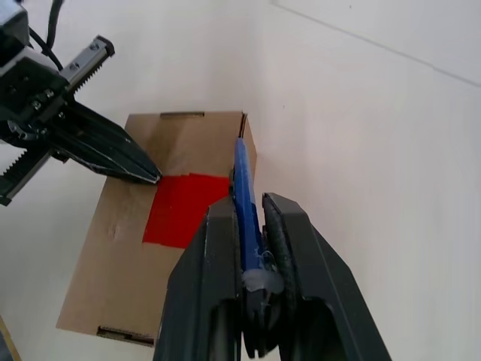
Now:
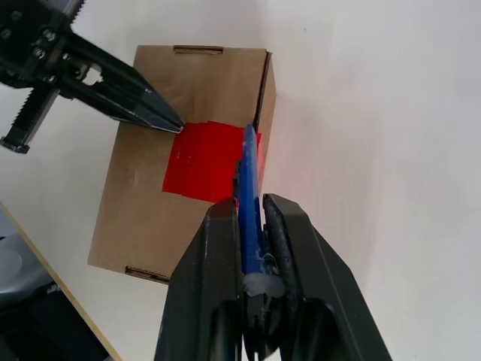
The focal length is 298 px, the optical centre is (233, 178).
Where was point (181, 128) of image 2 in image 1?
[157, 177]
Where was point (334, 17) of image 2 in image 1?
[309, 96]
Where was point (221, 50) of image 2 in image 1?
[203, 114]
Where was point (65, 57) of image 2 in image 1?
[60, 115]
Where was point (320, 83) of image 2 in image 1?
[299, 149]
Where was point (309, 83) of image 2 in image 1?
[288, 150]
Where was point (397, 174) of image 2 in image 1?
[376, 234]
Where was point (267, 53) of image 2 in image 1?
[244, 114]
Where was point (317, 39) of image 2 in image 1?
[295, 113]
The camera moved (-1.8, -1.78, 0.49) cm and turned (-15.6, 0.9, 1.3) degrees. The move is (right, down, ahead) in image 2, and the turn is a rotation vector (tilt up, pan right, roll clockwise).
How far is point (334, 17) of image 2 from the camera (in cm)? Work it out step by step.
In image 1: (309, 96)
Lens distortion: small
Without the rotation = (309, 96) rotated by (15.6, -0.9, -1.3) degrees = (310, -2)
Shift in x = 310 − 334 = -24 px
Pixels from centre = 310 − 233 = 77 px
Depth = (focal length × move right − pixels from centre × move ahead) ÷ shift = (298 × (-1.8) − 77 × 0.49) ÷ (-24) = (-536.4 − 37.73) ÷ (-24) = -574.13 ÷ (-24) = 23.9 cm
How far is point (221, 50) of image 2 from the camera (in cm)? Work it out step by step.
In image 1: (203, 114)
Lens distortion: small
Without the rotation = (203, 114) rotated by (15.6, -0.9, -1.3) degrees = (192, 22)
Shift in x = 192 − 221 = -29 px
Pixels from centre = 192 − 233 = -41 px
Depth = (focal length × move right − pixels from centre × move ahead) ÷ shift = (298 × (-1.8) − (-41) × 0.49) ÷ (-29) = (-536.4 − (-20.09)) ÷ (-29) = -516.31 ÷ (-29) = 17.8 cm
